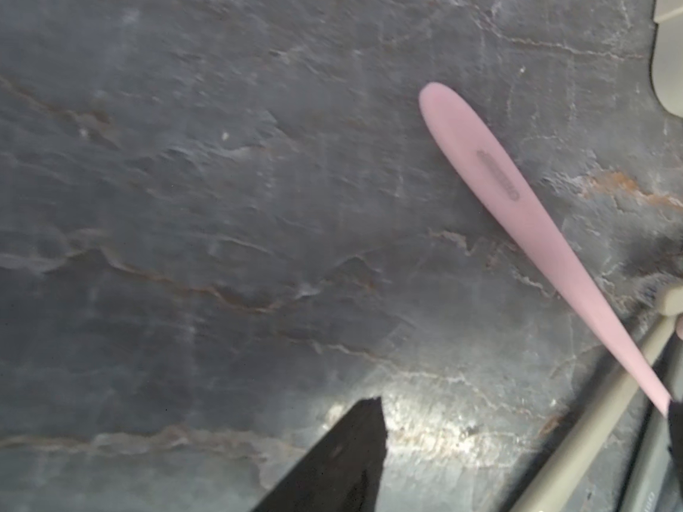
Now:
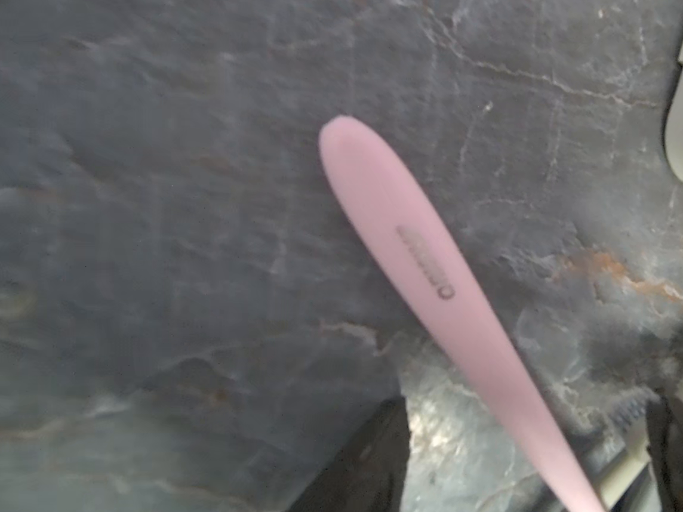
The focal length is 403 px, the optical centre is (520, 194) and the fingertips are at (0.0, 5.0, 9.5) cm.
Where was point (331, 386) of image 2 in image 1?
[440, 278]
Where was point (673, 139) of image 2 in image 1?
[658, 80]
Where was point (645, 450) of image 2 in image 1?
[670, 314]
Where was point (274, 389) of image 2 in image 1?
[404, 280]
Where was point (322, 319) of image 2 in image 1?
[429, 228]
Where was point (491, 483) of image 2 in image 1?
[558, 356]
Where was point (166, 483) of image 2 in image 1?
[344, 347]
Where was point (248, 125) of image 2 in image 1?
[373, 96]
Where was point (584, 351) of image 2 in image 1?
[614, 251]
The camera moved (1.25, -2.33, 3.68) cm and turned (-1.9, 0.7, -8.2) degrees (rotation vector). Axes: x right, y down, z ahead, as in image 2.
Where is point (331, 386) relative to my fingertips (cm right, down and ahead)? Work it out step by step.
Same point in image 1: (440, 278)
Lens distortion: small
Corrected for the turn = (440, 278) rotated by (1.9, -0.7, 8.2) degrees = (425, 252)
Shift in y = 252 − 386 = -134 px
Pixels from centre = 252 − 194 = 58 px
Depth = (focal length × move down − pixels from centre × move ahead) ÷ shift = (403 × (-2.33) − 58 × 3.68) ÷ (-134) = (-938.99 − 213.44) ÷ (-134) = -1152.43 ÷ (-134) = 8.6 cm
Right of the camera ≈ -4.0 cm
Down from the camera ≈ 3.8 cm
Offset = (right, down, depth) − fingertips = (-4.0, 3.8, 8.6) − (0.0, 5.0, 9.5) = (-4.0, -1.2, -0.9) cm
Between the fingers? maybe
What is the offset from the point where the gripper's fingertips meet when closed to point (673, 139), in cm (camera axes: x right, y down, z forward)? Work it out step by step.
Same point in image 1: (658, 80)
Lens distortion: small, but non-square pixels can throw off triangulation
Estimated depth ≈ 11.6 cm
Right of the camera = (x − centre x) × depth ÷ focal length = (673 − 520) × 11.6 ÷ 403 = 4.4 cm
Down from the camera = (y − centre y) × depth ÷ focal length = (139 − 194) × 11.6 ÷ 403 = -1.6 cm
Offset = (right, down, depth) − fingertips = (4.4, -1.6, 11.6) − (0.0, 5.0, 9.5) = (4.4, -6.6, 2.1) cm
Between the fingers? no
